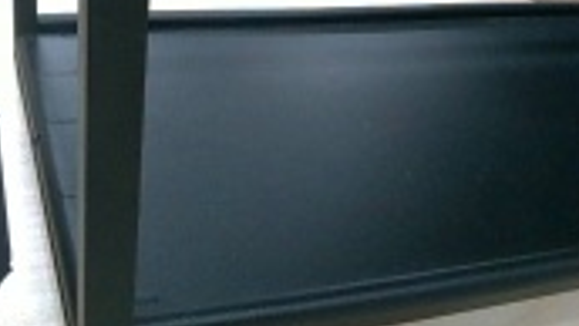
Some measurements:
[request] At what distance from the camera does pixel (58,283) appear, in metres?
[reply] 0.18
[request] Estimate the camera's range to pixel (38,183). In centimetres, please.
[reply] 22
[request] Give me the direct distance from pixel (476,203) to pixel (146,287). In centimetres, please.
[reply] 10
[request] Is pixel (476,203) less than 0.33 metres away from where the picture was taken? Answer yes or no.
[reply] yes
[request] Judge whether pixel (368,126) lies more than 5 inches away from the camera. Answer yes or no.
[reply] yes
